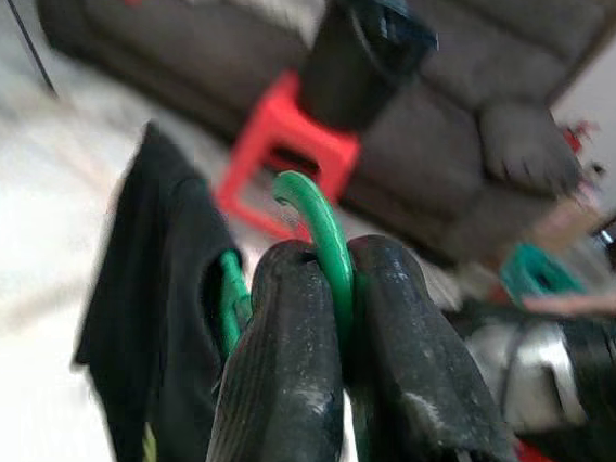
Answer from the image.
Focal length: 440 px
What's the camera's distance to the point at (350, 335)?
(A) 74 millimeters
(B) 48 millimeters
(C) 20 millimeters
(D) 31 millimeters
(A) 74 millimeters

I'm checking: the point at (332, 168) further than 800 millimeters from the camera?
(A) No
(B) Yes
(B) Yes

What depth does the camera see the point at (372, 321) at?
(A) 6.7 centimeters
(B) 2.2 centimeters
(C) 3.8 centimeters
(A) 6.7 centimeters

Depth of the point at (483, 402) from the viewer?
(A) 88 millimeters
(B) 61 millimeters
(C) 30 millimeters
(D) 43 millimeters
(B) 61 millimeters

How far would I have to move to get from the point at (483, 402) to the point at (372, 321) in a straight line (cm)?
1.8 centimeters

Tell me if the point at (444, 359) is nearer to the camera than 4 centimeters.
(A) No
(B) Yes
(A) No

